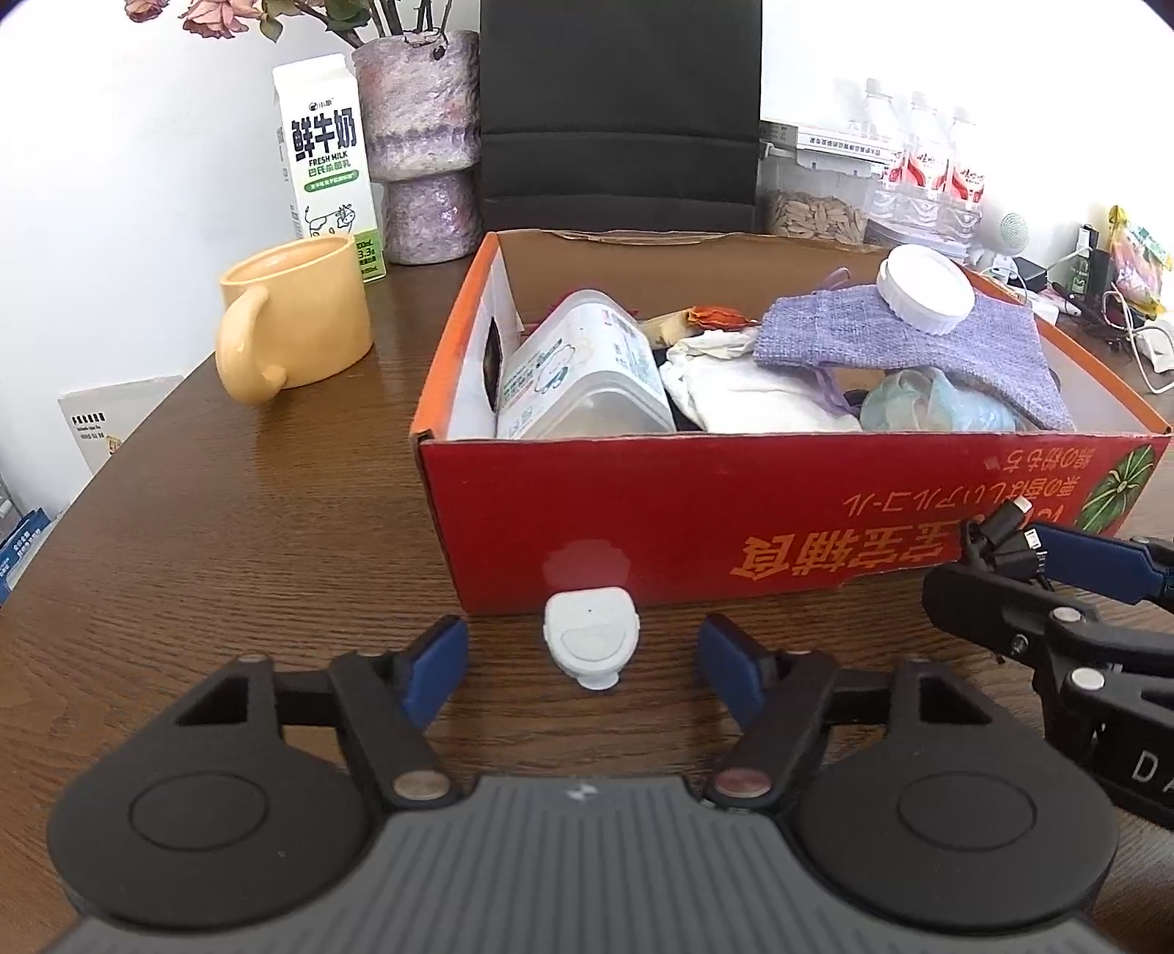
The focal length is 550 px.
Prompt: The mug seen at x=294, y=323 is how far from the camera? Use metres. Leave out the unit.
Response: 0.280

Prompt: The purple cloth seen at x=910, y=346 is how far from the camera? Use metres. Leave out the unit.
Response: 0.171

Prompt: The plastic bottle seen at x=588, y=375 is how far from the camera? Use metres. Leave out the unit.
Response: 0.168

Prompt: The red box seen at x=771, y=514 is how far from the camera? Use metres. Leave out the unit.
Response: 0.147

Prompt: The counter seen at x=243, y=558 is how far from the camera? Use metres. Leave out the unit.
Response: 0.195

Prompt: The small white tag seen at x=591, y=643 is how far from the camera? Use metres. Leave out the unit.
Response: 0.154

